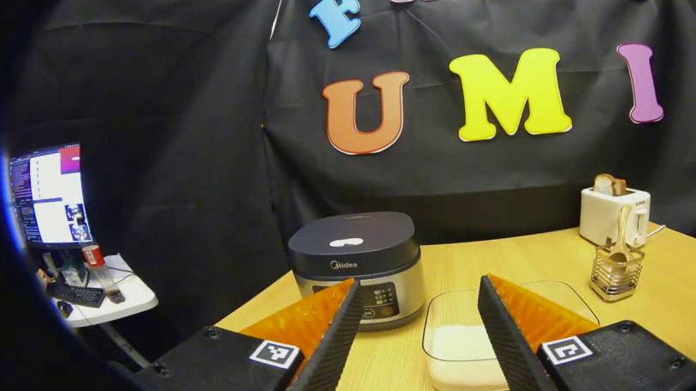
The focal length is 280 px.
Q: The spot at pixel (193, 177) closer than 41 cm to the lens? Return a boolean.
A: false
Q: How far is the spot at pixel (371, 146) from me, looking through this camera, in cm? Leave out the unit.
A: 81.8
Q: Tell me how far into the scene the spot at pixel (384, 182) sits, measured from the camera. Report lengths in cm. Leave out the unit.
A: 81.2
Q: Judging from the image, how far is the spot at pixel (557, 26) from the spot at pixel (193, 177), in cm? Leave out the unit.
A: 126.2
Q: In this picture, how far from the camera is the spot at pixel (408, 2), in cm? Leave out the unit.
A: 67.6
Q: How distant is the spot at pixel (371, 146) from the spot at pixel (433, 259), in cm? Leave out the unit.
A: 42.1
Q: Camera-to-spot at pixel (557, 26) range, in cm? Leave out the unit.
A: 43.5
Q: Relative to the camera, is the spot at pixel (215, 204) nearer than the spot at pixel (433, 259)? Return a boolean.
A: false
